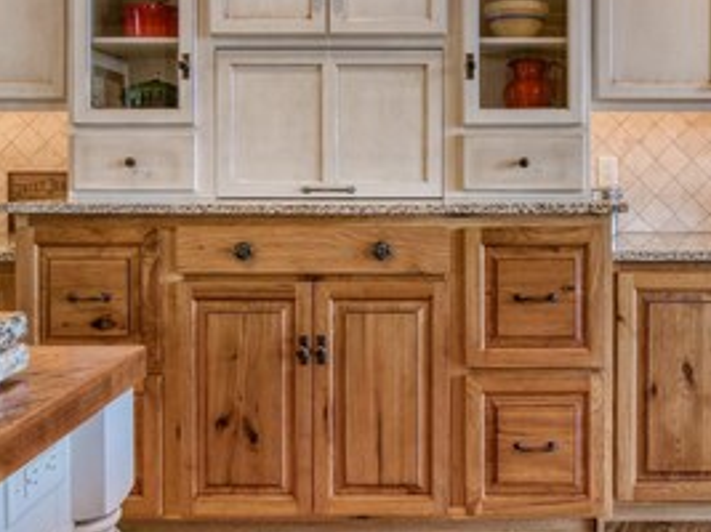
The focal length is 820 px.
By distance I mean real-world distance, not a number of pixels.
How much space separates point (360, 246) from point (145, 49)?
106cm

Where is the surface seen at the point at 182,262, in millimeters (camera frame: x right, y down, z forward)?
(-537, -22, 2643)

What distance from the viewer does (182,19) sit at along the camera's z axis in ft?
8.89

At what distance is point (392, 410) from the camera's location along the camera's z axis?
8.66 ft

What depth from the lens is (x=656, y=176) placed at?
10.4ft

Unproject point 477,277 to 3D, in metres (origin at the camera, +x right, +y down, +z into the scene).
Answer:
(0.39, 0.03, 2.56)

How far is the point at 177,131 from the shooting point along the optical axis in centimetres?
276

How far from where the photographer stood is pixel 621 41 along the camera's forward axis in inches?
109

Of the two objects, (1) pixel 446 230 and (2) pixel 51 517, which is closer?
(2) pixel 51 517

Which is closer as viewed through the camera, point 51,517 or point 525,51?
point 51,517

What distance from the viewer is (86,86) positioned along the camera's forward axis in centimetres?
278

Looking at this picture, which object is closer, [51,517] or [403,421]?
[51,517]

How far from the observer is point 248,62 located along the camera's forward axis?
2726mm

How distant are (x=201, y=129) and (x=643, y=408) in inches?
68.1

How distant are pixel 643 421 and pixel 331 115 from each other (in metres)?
1.44

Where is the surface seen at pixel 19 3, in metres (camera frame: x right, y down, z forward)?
(-1.19, -0.94, 2.93)

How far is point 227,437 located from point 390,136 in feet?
3.59

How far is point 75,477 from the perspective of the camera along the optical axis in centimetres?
117

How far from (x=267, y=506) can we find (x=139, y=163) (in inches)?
46.8

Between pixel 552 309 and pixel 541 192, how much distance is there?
1.31 feet

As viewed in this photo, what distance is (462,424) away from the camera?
2.62 metres
